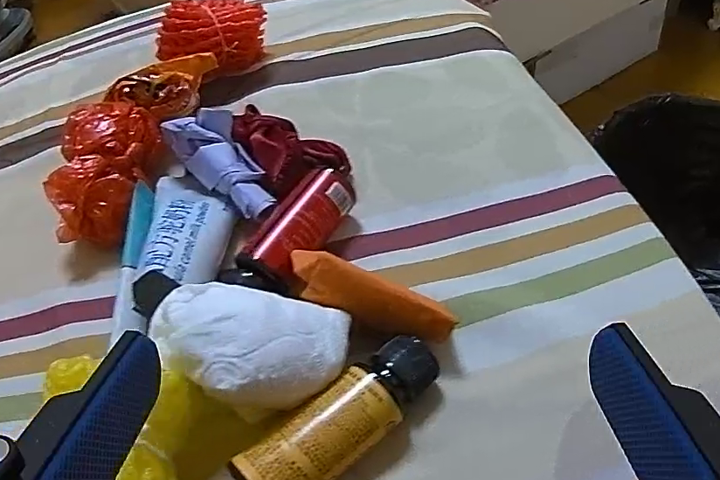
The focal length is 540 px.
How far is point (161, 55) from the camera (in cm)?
28.8
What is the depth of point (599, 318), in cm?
18.3
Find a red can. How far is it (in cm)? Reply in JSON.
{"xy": [310, 213], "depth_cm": 20.1}
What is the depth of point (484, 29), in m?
0.343
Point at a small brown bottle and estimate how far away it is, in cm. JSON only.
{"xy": [329, 434], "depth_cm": 13.9}
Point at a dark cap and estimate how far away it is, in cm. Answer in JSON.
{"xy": [407, 364], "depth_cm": 15.7}
